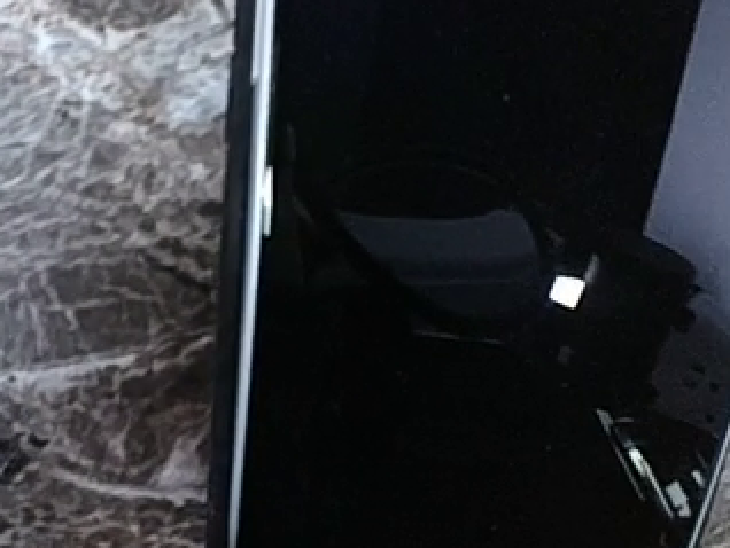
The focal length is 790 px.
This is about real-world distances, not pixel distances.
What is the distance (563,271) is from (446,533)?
0.04 meters

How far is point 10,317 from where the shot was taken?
0.311 feet

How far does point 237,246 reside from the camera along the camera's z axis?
0.308 feet

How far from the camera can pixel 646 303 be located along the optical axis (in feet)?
0.35

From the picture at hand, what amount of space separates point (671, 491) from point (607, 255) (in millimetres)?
41

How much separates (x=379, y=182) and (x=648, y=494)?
0.210 feet

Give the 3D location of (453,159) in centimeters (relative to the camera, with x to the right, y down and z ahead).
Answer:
(1.1, -1.4, 9.6)

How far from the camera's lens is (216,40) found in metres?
0.10

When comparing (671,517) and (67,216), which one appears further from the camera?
(671,517)

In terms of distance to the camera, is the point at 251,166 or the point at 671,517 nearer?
the point at 251,166

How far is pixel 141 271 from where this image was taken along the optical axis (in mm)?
98

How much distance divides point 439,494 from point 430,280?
1.16 inches

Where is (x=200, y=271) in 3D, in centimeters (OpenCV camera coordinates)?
(-2.1, 0.0, 10.0)

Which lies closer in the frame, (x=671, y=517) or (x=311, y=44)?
(x=311, y=44)

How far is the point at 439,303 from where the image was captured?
99 millimetres

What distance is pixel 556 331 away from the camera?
4.09 inches

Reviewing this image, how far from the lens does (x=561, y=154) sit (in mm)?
99

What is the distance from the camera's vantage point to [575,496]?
10.9cm

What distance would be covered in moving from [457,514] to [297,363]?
0.03 meters

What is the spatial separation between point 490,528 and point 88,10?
0.290 feet

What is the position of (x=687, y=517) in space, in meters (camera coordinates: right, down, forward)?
(0.053, 0.039, 0.116)
